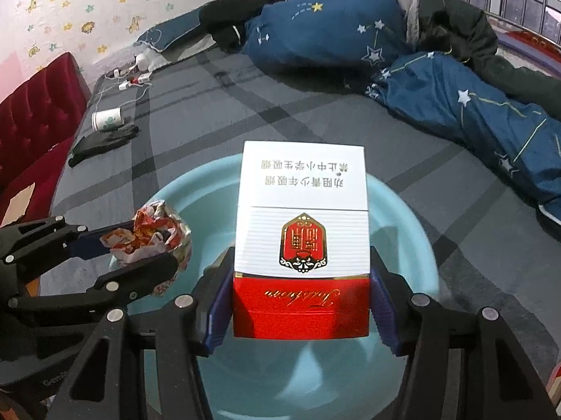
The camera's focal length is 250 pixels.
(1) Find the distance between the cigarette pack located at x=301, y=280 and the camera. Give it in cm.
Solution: 9.6 cm
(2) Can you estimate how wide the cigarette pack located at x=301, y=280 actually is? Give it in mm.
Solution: 57 mm
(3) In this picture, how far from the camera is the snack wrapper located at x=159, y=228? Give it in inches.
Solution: 5.4 in
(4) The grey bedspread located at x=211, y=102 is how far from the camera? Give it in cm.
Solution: 61.1 cm
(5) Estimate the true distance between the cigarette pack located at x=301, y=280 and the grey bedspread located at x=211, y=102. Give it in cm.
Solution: 62.8 cm
